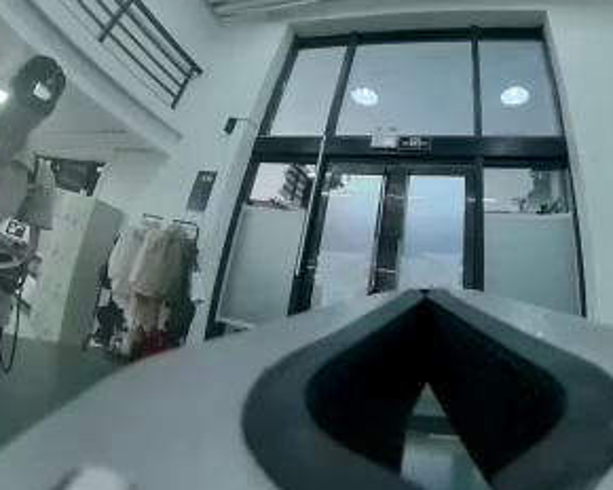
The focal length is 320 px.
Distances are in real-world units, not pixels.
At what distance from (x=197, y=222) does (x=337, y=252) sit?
56.41 inches

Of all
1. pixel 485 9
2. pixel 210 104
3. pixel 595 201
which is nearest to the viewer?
pixel 595 201

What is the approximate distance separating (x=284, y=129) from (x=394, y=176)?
58.62 inches

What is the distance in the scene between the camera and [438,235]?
265.2 cm

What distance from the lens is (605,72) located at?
5.829 feet

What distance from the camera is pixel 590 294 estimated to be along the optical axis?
185.4 cm

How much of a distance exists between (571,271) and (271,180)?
10.069 ft

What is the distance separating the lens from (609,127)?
5.779 ft

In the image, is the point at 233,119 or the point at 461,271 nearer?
the point at 461,271

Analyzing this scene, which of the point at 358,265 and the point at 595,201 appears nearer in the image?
the point at 595,201

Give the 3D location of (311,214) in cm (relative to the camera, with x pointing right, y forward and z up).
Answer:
(4.5, 317.4, 29.0)

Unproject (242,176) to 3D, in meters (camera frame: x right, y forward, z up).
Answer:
(-0.717, 3.557, 0.714)

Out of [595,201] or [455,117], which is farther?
[455,117]

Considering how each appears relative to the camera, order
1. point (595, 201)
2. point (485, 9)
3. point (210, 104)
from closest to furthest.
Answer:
point (595, 201) < point (485, 9) < point (210, 104)

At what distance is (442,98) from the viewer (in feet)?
9.325

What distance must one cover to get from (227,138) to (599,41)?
425.2cm

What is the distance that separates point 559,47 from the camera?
2020 mm

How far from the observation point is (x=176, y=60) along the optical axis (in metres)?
3.703

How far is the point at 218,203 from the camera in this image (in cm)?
333.3

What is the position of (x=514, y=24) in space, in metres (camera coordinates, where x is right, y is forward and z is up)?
(2.293, 2.457, 2.454)

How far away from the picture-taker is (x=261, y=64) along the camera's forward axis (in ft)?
11.787

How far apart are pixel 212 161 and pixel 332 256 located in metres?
1.656

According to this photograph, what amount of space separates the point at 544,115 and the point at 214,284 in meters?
3.747
